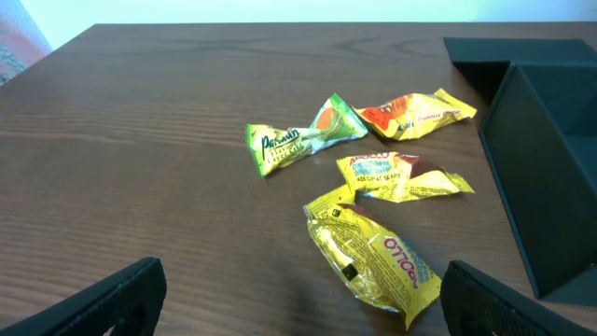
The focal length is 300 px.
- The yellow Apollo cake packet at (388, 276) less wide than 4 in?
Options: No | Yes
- Yes
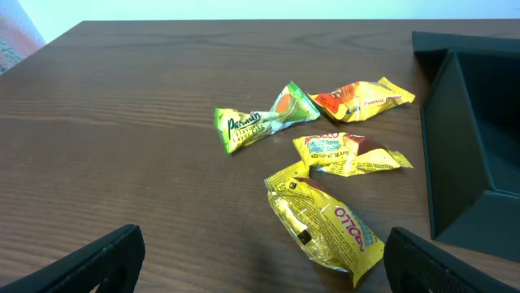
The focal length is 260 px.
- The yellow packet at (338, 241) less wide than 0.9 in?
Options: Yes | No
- No
